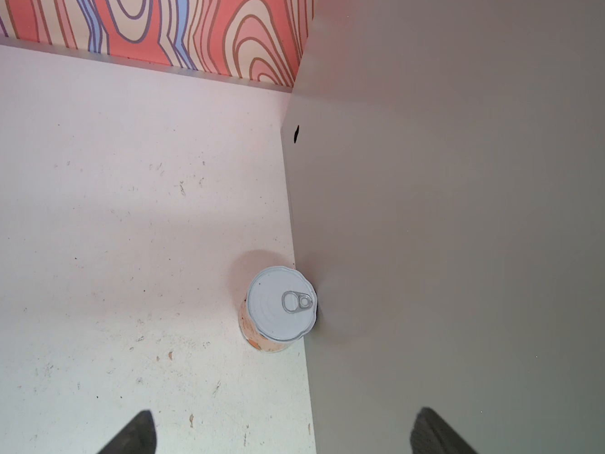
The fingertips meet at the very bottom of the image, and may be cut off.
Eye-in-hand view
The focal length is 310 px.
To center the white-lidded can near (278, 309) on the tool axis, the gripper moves 0.1 cm to the left and 9.4 cm down.
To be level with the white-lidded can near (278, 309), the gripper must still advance 18.9 cm.
